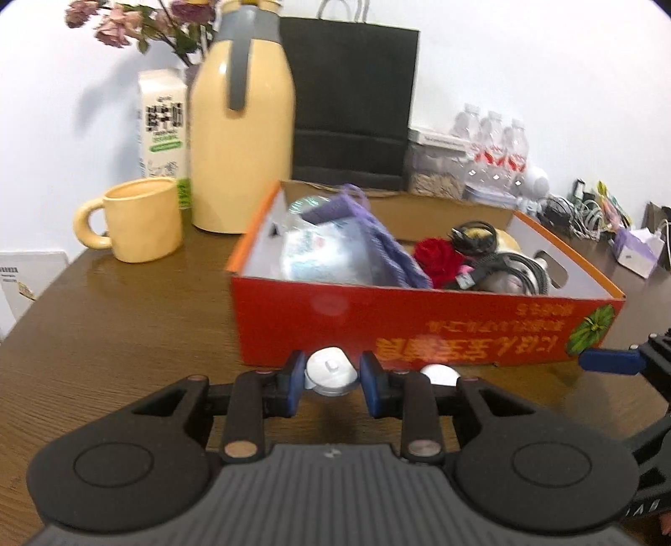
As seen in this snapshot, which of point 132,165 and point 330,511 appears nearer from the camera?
point 330,511

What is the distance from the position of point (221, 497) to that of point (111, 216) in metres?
0.338

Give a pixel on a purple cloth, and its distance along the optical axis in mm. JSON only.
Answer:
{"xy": [389, 248], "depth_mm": 182}

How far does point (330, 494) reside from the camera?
0.047 metres

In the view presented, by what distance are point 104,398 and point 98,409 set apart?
1.0 centimetres

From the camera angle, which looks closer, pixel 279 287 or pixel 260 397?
pixel 260 397

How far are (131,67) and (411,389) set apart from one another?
0.732m

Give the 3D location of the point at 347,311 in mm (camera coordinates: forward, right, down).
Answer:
(175, 8, 17)

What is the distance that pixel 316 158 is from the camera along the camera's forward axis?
19.11 inches

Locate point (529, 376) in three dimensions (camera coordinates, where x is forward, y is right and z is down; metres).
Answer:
(0.206, 0.156, 0.077)

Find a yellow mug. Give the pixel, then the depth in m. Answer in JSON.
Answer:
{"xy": [137, 218], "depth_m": 0.280}

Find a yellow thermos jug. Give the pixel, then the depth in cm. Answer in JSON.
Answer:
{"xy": [243, 125], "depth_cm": 31.5}

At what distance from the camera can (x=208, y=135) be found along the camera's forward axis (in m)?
0.319

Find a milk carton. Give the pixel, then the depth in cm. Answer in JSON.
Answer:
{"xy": [163, 125], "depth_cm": 37.3}

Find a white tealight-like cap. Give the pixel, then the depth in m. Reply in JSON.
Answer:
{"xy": [332, 371], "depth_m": 0.137}

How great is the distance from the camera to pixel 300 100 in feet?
1.449

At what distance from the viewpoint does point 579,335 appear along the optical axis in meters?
0.203

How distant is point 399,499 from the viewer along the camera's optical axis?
45 millimetres

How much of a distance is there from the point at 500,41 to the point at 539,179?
33.3 centimetres

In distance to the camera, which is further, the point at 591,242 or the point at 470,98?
the point at 591,242

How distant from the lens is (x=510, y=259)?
254 mm

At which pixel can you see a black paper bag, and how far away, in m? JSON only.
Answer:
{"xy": [352, 105], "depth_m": 0.447}

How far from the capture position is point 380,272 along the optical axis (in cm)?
19.6
